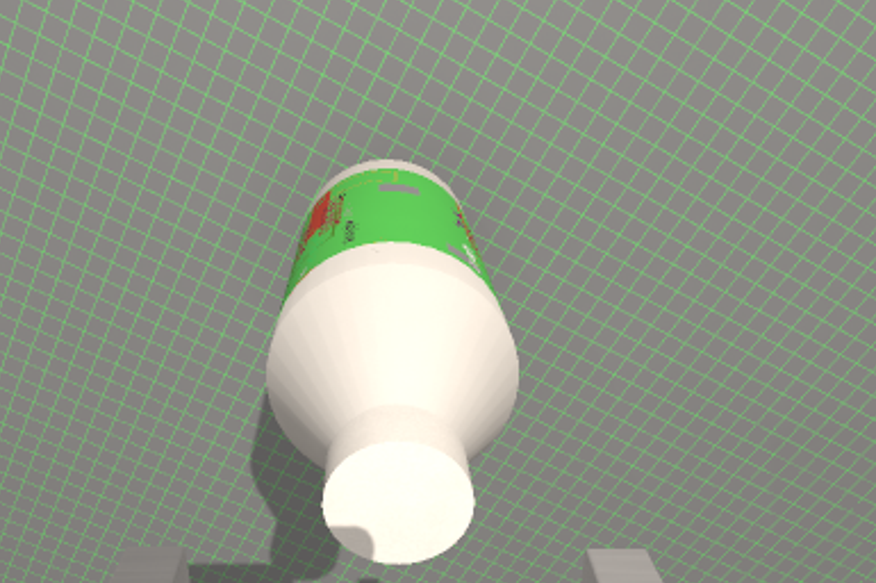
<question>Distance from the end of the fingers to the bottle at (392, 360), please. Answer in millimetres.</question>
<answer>~53 mm</answer>
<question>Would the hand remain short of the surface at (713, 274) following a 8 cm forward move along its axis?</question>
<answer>yes</answer>
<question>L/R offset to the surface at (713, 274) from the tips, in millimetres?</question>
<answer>133 mm to the right</answer>
